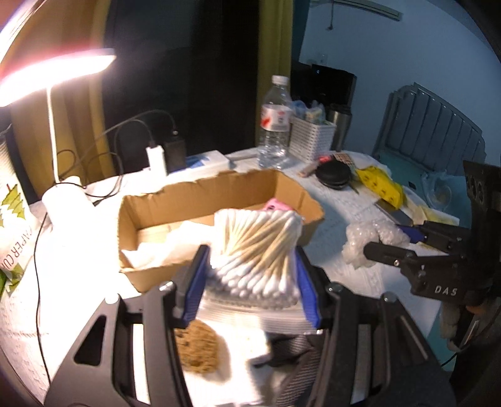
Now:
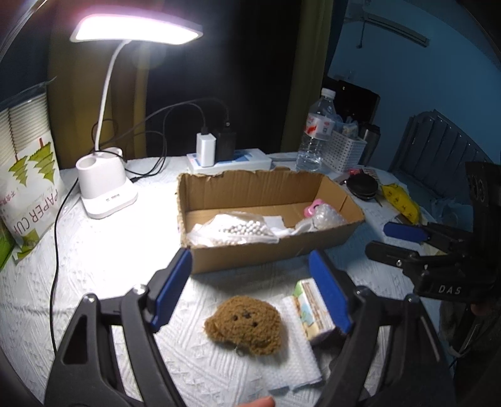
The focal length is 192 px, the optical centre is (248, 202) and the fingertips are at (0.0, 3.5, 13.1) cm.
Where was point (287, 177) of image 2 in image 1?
[234, 180]
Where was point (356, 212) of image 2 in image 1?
[314, 209]
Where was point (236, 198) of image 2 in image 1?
[184, 210]
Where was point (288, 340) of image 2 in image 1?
[230, 359]
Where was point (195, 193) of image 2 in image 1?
[141, 211]
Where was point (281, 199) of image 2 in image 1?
[233, 204]
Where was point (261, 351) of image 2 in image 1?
[196, 370]
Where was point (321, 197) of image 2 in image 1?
[276, 196]
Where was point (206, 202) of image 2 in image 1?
[155, 218]
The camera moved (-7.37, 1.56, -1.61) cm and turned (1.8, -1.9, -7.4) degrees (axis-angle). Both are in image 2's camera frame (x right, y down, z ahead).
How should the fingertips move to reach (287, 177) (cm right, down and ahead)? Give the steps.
In image 1: (234, 180)
Lens distortion: small
With the camera's turn undone = (234, 180) rotated by (-1.8, 1.9, 7.4) degrees = (243, 185)
Disparity in x = 243 − 287 = -44 px
Pixels from centre = 243 − 248 = -5 px
Depth = (focal length × move right − pixels from centre × move ahead) ÷ disparity = (192 × (-7.37) − (-5) × (-1.61)) ÷ (-44) = (-1415.04 − 8.05) ÷ (-44) = -1423.09 ÷ (-44) = 32.3 cm
Right of the camera ≈ 6.7 cm
Down from the camera ≈ -4.4 cm
Offset = (right, down, depth) − fingertips = (6.7, -4.4, 32.3) − (0.0, 3.5, 13.1) = (6.7, -7.9, 19.2) cm
Would closing now pinch that exact spot? no
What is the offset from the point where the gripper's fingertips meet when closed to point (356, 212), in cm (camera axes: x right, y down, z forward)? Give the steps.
In image 1: (314, 209)
Lens distortion: too large to triangulate
Depth by eye ≈ 27.8 cm
Right of the camera ≈ 17.5 cm
Down from the camera ≈ 1.6 cm
Offset = (right, down, depth) − fingertips = (17.5, 1.6, 27.8) − (0.0, 3.5, 13.1) = (17.5, -1.9, 14.7) cm
Would closing now pinch that exact spot? no
